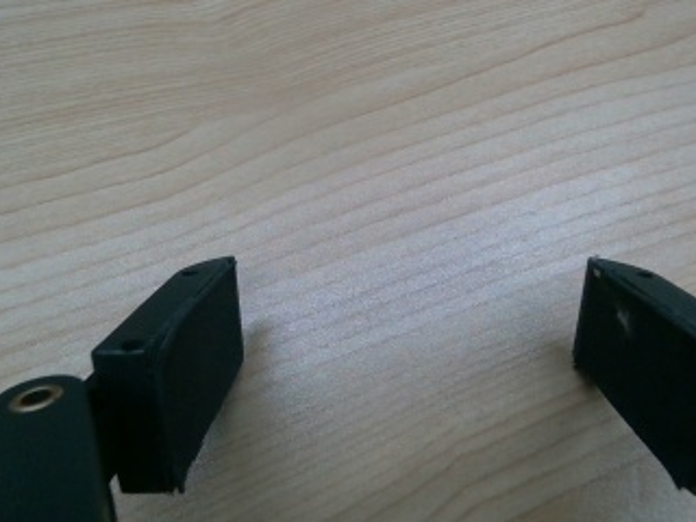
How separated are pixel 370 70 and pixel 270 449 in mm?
115

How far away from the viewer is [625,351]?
0.077 meters

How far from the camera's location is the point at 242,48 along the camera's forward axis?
0.157m

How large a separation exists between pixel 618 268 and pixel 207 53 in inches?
5.45

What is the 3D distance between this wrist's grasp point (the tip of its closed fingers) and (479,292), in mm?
20

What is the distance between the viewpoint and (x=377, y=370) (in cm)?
10.8

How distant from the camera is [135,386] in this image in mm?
64

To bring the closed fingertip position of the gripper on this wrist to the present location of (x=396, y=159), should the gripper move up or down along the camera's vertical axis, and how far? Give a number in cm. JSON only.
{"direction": "up", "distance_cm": 3.6}

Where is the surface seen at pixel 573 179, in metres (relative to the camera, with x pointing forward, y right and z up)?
(0.130, 0.063, 0.023)

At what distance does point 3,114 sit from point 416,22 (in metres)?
0.134

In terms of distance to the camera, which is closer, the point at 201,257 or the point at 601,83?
the point at 201,257

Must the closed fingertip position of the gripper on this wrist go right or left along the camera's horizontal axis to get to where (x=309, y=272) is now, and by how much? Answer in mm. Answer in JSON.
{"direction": "left", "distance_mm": 22}

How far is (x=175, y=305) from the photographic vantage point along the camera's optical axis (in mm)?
75

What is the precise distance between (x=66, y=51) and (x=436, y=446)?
167mm

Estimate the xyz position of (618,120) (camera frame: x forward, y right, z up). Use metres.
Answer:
(0.139, 0.081, 0.042)

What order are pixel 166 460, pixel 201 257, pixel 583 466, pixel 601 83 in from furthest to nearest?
pixel 601 83
pixel 201 257
pixel 583 466
pixel 166 460

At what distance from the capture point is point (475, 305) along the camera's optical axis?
0.114m

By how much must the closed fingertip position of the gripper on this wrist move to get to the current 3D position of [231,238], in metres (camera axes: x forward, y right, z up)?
(0.011, -0.043, 0.014)

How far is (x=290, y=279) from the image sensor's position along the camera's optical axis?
119 mm

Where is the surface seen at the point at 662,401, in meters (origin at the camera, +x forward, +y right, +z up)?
(0.070, 0.048, -0.021)

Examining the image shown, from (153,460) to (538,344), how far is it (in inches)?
3.31

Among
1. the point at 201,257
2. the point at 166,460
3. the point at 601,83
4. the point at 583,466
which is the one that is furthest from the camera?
the point at 601,83

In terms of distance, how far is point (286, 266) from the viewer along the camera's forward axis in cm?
12.0

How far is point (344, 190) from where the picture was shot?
13.0 centimetres

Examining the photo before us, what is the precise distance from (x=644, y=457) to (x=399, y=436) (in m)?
0.052

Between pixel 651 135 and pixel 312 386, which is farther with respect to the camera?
pixel 651 135

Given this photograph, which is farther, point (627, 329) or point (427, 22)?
point (427, 22)
